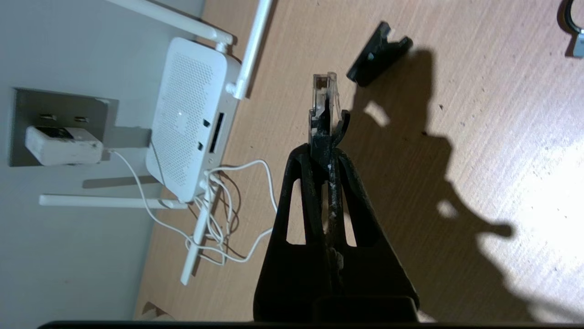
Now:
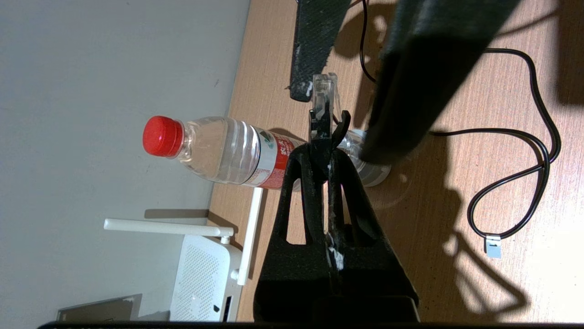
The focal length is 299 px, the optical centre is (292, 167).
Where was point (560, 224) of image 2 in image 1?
out of view
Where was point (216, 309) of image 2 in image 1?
[206, 123]
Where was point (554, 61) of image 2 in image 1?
out of view
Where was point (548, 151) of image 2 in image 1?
out of view
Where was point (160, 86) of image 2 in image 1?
out of view
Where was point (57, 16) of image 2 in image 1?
out of view
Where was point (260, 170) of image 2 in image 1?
out of view
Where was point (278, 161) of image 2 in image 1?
out of view
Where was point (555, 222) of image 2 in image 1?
out of view
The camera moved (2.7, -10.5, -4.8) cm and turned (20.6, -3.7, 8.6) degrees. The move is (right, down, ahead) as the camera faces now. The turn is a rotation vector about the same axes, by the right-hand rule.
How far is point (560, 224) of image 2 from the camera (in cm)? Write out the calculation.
In image 1: out of view, so can't triangulate
Depth: about 23.3 cm
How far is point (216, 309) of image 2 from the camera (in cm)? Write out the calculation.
In image 1: (206, 123)
Lens distortion: small
Without the rotation = (206, 123) rotated by (-20.6, 3.7, -8.6) degrees = (228, 243)
Shift in y = 243 - 309 = -66 px
Pixels from centre = 243 - 167 = 76 px
Depth = (focal length * move down - pixels from centre * move ahead) / shift = (299 * (-10.5) - 76 * (-4.8)) / (-66) = (-3139.5 - (-364.8)) / (-66) = -2774.7 / (-66) = 42.0 cm
